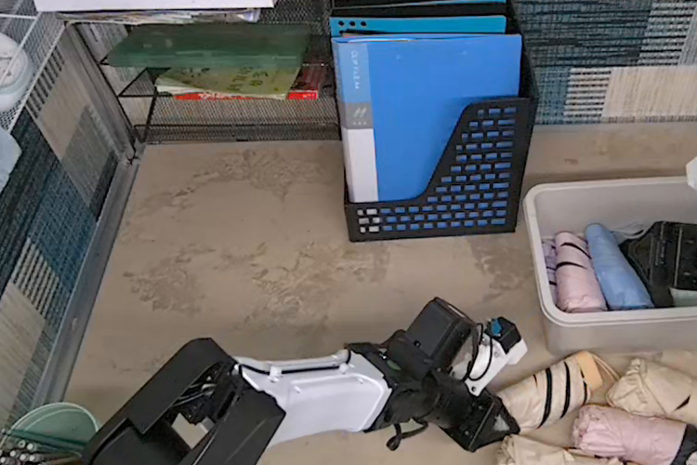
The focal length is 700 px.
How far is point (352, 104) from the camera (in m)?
0.950
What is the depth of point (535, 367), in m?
0.930
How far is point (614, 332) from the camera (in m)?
0.920
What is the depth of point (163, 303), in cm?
102.2
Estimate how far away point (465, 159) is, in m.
0.964
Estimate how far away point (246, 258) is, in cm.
107.5
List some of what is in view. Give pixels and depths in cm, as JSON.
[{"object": "red book", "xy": [308, 85], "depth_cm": 103.1}, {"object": "black wire shelf", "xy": [183, 76], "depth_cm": 102.6}, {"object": "teal file folder", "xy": [348, 24], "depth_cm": 94.1}, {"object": "black mesh file holder", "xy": [483, 188], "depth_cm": 100.7}, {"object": "pink umbrella black strap", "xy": [688, 457], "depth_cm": 82.7}, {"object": "beige umbrella", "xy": [643, 383], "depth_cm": 87.5}]
